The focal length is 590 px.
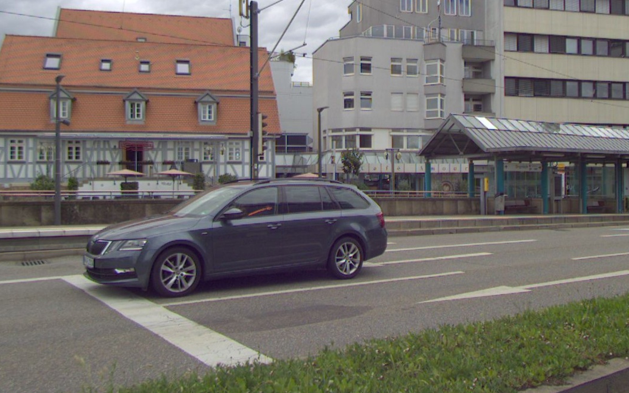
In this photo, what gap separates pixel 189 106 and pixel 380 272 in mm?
31986

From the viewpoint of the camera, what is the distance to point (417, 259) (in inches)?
422

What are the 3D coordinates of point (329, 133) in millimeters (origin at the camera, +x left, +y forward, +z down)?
(-1253, 50718, -5297)

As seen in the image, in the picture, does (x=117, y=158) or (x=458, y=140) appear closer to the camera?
(x=458, y=140)

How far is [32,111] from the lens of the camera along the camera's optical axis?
3643cm

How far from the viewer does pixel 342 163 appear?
4836cm

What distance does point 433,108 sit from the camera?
49897mm

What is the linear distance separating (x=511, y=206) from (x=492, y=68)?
83.2ft

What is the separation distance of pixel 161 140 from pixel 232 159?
4.72 m

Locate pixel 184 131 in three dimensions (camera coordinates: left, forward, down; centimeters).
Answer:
(841, 3782, -407)

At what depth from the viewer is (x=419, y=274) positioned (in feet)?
30.0

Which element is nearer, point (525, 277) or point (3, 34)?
point (525, 277)

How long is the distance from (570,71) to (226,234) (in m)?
52.6

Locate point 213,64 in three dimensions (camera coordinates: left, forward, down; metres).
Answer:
(7.39, 42.44, -9.29)

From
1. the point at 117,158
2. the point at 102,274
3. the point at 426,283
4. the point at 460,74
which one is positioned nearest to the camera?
the point at 102,274

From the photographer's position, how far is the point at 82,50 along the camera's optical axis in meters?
40.9

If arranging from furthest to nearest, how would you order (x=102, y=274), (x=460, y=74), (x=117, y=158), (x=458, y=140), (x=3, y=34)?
(x=460, y=74)
(x=3, y=34)
(x=117, y=158)
(x=458, y=140)
(x=102, y=274)

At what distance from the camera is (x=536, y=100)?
52.1 meters

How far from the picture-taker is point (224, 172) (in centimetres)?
3608

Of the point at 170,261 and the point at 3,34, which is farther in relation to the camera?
the point at 3,34

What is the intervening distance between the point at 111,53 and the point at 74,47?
2481mm

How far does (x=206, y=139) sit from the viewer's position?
38.6m

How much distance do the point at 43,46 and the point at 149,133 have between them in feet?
35.5
